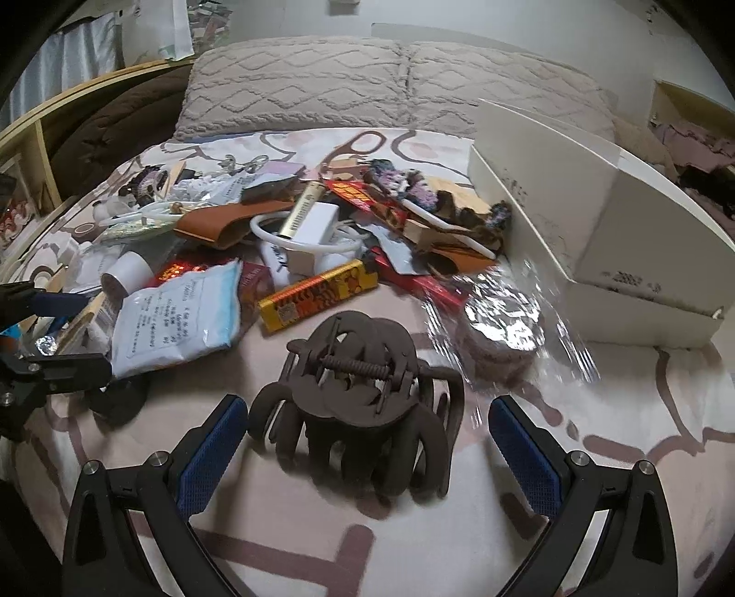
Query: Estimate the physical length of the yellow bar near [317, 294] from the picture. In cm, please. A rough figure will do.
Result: 7 centimeters.
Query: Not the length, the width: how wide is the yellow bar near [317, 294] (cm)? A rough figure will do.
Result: 2 centimeters.
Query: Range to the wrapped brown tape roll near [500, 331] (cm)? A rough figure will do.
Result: 12 centimeters.
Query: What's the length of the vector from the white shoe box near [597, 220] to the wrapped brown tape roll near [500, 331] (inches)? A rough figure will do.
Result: 3 inches.
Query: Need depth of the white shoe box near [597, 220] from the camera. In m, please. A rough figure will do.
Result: 0.10 meters.
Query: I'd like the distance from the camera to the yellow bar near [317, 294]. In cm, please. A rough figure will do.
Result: 16 centimeters.
